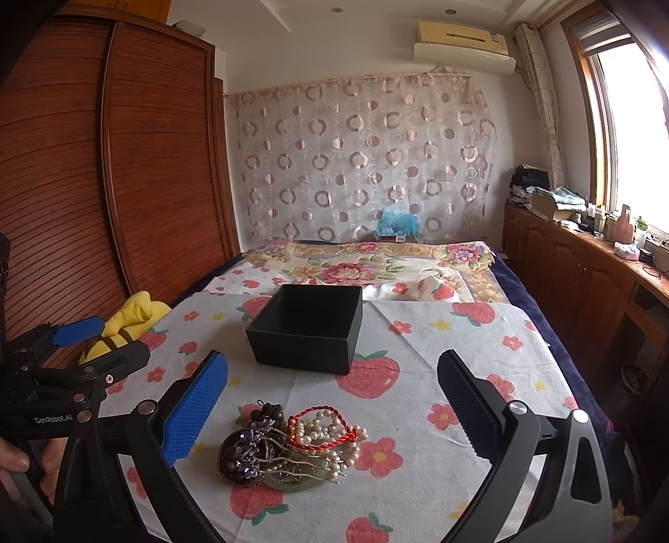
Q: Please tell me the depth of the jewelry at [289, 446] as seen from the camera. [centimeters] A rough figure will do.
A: Approx. 20 centimeters.
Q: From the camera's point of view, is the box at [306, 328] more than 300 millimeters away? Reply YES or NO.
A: YES.
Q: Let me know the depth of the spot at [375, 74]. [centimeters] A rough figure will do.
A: Approx. 160 centimeters.
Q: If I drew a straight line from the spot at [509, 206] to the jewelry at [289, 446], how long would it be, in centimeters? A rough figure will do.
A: Approx. 230 centimeters.
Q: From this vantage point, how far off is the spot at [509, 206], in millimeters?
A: Approx. 1738 millimeters.
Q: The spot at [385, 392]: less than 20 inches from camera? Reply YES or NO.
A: YES.
